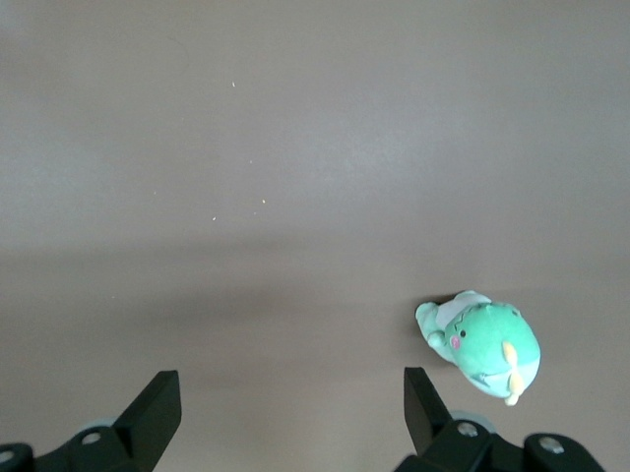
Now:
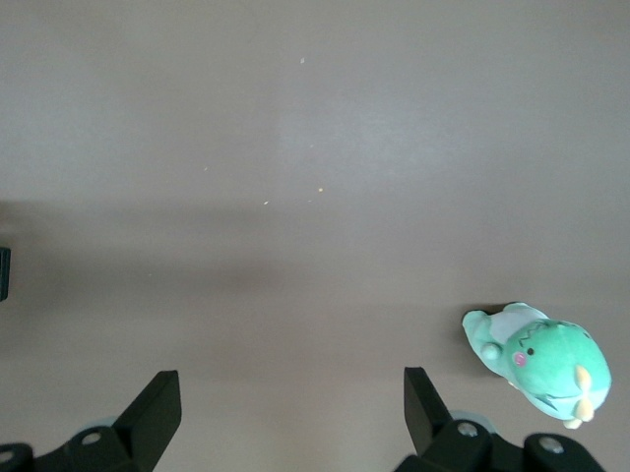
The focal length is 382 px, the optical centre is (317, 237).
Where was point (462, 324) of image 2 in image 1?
[415, 316]
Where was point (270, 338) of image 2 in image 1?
[233, 347]
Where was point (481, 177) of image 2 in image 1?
[415, 174]
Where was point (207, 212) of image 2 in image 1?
[161, 233]
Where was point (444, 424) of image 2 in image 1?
on the gripper
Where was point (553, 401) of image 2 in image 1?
[486, 379]
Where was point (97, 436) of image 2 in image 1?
on the gripper
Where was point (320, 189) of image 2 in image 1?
[263, 200]
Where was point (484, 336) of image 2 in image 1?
[431, 325]
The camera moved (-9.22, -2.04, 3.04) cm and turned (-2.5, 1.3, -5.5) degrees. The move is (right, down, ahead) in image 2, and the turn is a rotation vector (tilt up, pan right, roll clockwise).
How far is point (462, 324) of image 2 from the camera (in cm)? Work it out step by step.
In image 1: (415, 316)
Lens distortion: small
With the camera's turn undone = (415, 316) rotated by (2.5, -1.3, 5.5) degrees = (398, 307)
Disparity in x = 398 − 462 = -64 px
Pixels from centre = 398 − 317 = 81 px
Depth = (focal length × move right − pixels from centre × move ahead) ÷ disparity = (382 × (-9.22) − 81 × 3.04) ÷ (-64) = (-3522.04 − 246.24) ÷ (-64) = -3768.28 ÷ (-64) = 58.9 cm
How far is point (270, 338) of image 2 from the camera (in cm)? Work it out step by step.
In image 1: (233, 347)
Lens distortion: small
With the camera's turn undone = (233, 347) rotated by (2.5, -1.3, 5.5) degrees = (216, 321)
Disparity in x = 216 − 270 = -54 px
Pixels from centre = 216 − 317 = -101 px
Depth = (focal length × move right − pixels from centre × move ahead) ÷ disparity = (382 × (-9.22) − (-101) × 3.04) ÷ (-54) = (-3522.04 − (-307.04)) ÷ (-54) = -3215 ÷ (-54) = 59.5 cm
